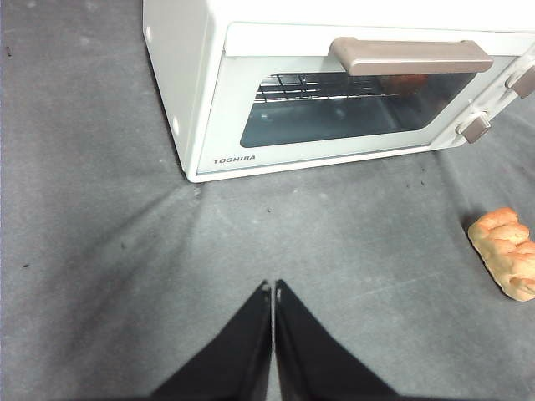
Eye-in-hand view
Question: Direction check: does moving the handle to the bread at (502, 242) mean going left or right in the image?
[a] left
[b] right
Answer: [b]

Question: If the gripper picked up the handle, would it bring it closer to the camera or farther from the camera to place it at the bread?
[a] farther
[b] closer
Answer: [a]

Question: robot gripper, reach the handle: which vertical image direction?
[a] down
[b] up
Answer: [b]

Question: The handle remains still. In the picture, must the bread travel down or up to get to it?
[a] down
[b] up
Answer: [b]

